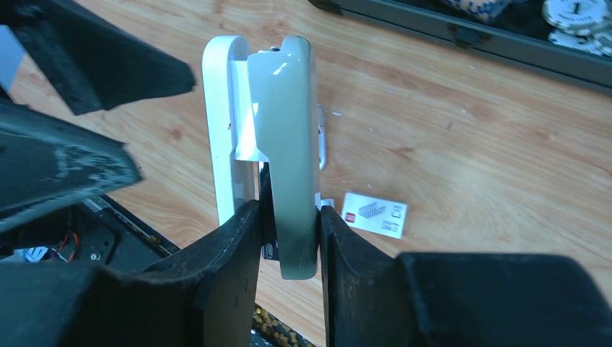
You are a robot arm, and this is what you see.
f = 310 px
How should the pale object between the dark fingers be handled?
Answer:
Grip its sides firmly, without squeezing it shut
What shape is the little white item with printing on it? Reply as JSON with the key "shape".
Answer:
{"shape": "rectangular"}
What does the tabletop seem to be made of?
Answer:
Wood, or a wood-look surface
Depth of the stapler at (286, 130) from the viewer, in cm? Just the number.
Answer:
10.9
